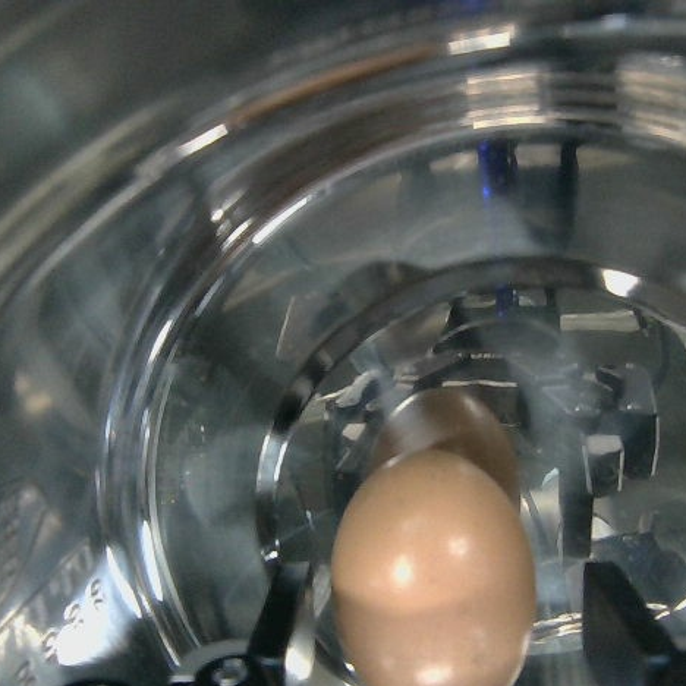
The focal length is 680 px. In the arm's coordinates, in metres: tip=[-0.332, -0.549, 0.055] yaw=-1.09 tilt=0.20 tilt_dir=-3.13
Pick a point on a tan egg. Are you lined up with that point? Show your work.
Tan egg: at (431, 578)
Where the gripper would land: (447, 549)
Error right in the picture ≈ -0.003 m
Error up in the picture ≈ 0.027 m (measured parallel to the ground, though from here the point appears below the landing spot)
Picture right, in the arm's axes = (cos(yaw), sin(yaw)) = (cos(-1.09), sin(-1.09)) = (0.462, -0.887)
Picture up, in the arm's axes = (-sin(yaw), cos(yaw)) = (0.887, 0.462)
Move = error right × picture right + error up × picture up = -0.003 × (0.462, -0.887) + 0.027 × (0.887, 0.462) = (0.023, 0.015) m
Goal = tip + move = (-0.332, -0.549) + (0.023, 0.015) = (-0.309, -0.534) m
Length of the move = √(0.023² + 0.015²) = 0.027 m
Lined up (within 0.02 m)? 0.027 ≥ 0.02, so no
